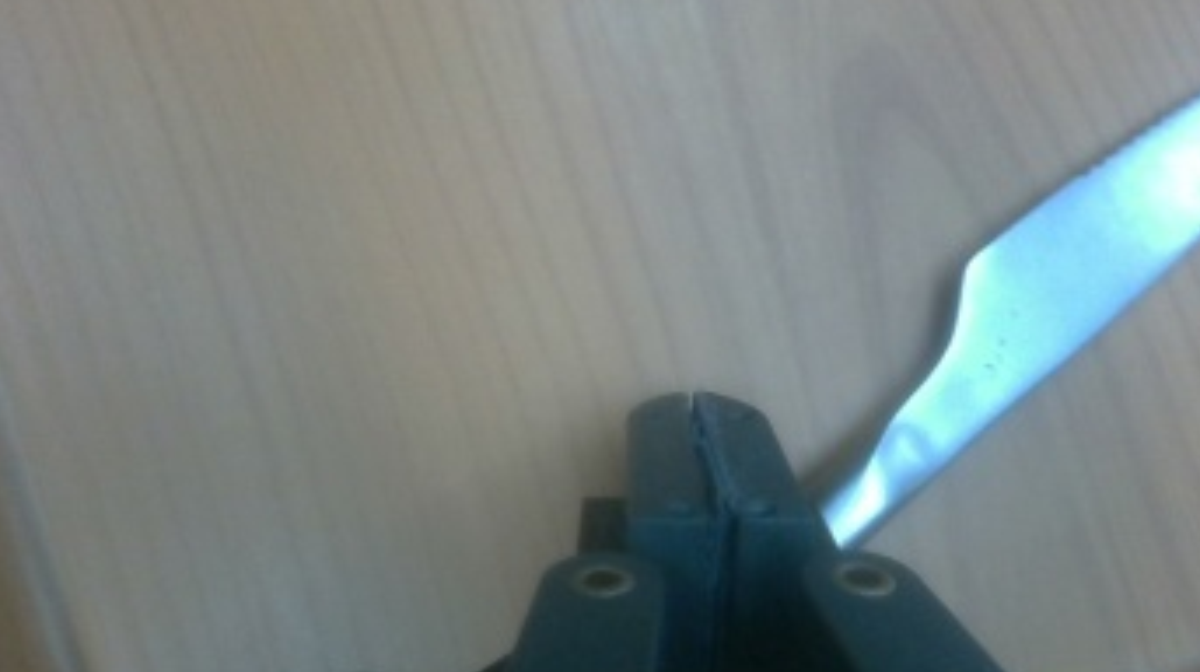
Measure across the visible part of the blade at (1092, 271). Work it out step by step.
Actual size ~ 2.2 cm
Endpoints: (1037, 208), (1123, 306)
Size in pixels = sqrt((1123 - 1037)**2 + (306 - 208)**2) = 130 px
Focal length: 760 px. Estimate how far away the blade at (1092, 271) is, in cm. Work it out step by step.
Distance from the camera = focal length * actual size / size in pixels = 760 * 2.2 / 130 = 12.9 cm
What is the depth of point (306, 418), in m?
0.12
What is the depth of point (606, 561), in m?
0.07
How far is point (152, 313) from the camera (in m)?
0.11
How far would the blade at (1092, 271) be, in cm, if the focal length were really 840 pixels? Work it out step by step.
Distance from the camera = focal length * actual size / size in pixels = 840 * 2.2 / 130 = 14.2 cm
